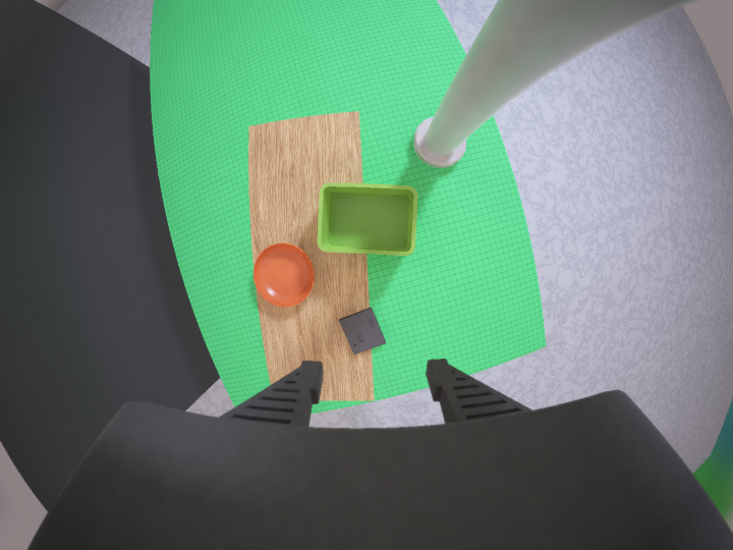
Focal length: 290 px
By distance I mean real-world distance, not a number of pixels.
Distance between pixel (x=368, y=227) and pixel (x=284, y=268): 6.4 inches
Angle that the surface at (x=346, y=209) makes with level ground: 0 deg
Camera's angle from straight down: 9 deg
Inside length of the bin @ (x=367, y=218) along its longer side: 5.2 inches
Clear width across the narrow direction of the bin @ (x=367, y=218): 3.6 inches
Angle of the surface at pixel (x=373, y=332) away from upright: 89 deg
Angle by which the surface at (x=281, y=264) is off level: 0 deg
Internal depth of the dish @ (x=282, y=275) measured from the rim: 0.9 inches
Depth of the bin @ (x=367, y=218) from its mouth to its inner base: 2.5 inches
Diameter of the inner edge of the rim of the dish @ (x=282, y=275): 4.2 inches
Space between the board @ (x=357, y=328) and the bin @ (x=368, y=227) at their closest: 3.8 inches
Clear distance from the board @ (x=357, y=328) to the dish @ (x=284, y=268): 2.7 inches
